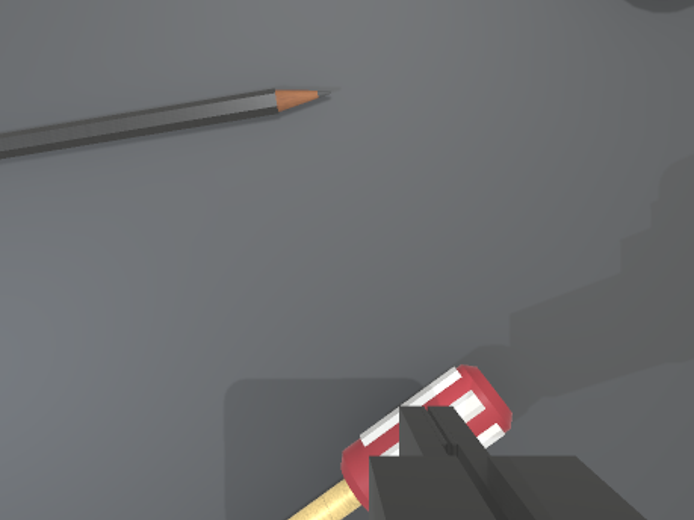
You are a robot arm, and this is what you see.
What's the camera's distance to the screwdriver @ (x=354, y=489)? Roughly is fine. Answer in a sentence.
The screwdriver @ (x=354, y=489) sits 0.20 m from the camera.
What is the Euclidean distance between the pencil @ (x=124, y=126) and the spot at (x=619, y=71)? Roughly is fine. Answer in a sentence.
Between the pencil @ (x=124, y=126) and the spot at (x=619, y=71), the distance is 0.14 m.
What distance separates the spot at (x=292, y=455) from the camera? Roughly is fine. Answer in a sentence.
The camera sees the spot at (x=292, y=455) at a depth of 0.22 m.
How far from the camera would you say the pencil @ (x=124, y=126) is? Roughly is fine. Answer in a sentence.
The camera sees the pencil @ (x=124, y=126) at a depth of 0.20 m.
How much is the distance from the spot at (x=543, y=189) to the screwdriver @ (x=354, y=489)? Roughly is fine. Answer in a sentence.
Taking depth into account, the spot at (x=543, y=189) and the screwdriver @ (x=354, y=489) are 0.10 m apart.
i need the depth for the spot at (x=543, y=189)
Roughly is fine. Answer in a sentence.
The depth of the spot at (x=543, y=189) is 0.21 m.
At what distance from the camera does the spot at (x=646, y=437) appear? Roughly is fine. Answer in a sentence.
The estimated depth of the spot at (x=646, y=437) from the camera is 0.22 m.
